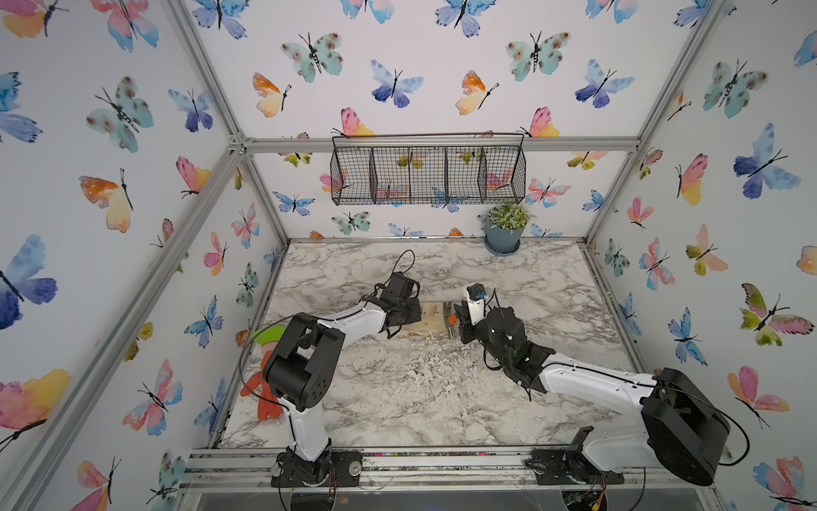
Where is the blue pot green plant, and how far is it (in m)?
(510, 220), 1.072 m
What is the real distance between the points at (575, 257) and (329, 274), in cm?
89.8
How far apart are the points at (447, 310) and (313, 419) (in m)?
0.49
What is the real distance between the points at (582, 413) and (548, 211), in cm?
67.6
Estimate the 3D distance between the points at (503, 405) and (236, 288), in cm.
86.3
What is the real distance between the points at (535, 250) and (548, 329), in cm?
33.5
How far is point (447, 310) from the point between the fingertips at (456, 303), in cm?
13.2
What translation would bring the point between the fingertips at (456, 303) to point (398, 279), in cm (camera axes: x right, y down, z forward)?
-14.8, -6.5, -5.2
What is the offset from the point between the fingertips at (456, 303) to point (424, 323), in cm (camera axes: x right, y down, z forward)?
-8.1, 7.3, 13.5
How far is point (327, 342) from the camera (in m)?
0.50
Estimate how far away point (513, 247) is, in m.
1.19
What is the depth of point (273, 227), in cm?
118.3
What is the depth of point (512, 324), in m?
0.62
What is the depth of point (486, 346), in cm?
69.7
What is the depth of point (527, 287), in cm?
109.7
